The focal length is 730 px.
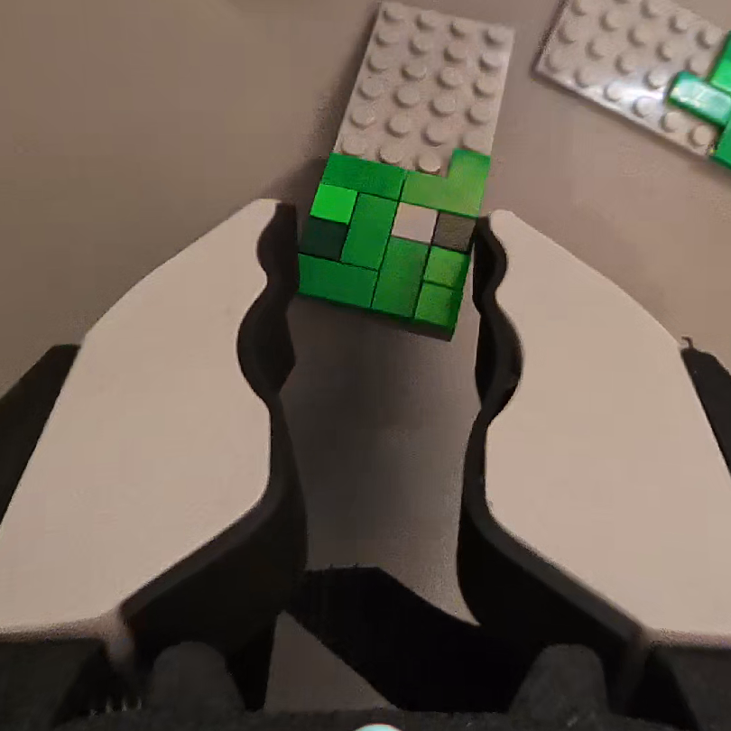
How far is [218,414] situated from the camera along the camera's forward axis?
0.09 metres

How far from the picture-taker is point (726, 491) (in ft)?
0.25

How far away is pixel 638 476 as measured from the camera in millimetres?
77

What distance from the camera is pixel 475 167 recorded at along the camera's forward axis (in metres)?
0.14

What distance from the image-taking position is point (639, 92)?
17.0 centimetres

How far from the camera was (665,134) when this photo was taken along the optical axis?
0.17 meters

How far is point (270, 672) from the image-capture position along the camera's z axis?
0.17 meters

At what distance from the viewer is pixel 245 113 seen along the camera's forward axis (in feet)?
0.54

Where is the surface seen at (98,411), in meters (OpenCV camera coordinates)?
(-0.030, 0.005, 0.085)

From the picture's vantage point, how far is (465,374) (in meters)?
0.17
